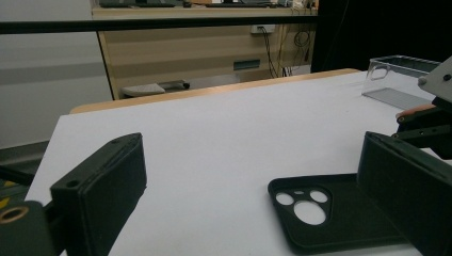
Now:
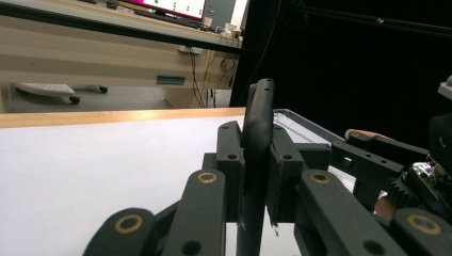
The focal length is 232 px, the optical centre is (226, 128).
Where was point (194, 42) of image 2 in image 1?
[265, 19]
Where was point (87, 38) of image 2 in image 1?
[172, 38]
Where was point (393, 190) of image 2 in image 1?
moved
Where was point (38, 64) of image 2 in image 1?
[139, 69]
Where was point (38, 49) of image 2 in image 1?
[138, 56]
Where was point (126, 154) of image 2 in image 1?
[245, 113]
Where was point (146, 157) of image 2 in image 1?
[263, 114]
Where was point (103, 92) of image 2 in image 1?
[187, 88]
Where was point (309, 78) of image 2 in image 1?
[407, 31]
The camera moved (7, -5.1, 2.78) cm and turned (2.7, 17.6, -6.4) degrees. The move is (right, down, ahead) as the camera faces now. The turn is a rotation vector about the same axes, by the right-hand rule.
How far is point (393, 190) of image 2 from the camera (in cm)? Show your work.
Same point in image 1: it moved, so can't triangulate
Estimated depth ≈ 15.0 cm
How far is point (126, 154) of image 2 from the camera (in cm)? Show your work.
Same point in image 1: (245, 113)
Lens distortion: small
With the camera's turn undone = (245, 113) rotated by (-2.7, -17.6, 6.4) degrees = (174, 122)
Disparity in x = 174 - 126 = 48 px
Pixels from centre = 174 - 226 = -52 px
Depth = (focal length · move right - pixels from centre · move ahead) / disparity = (232 · 7 - (-52) · 2.78) / 48 = (1624 - (-144.56)) / 48 = 1768.56 / 48 = 36.8 cm
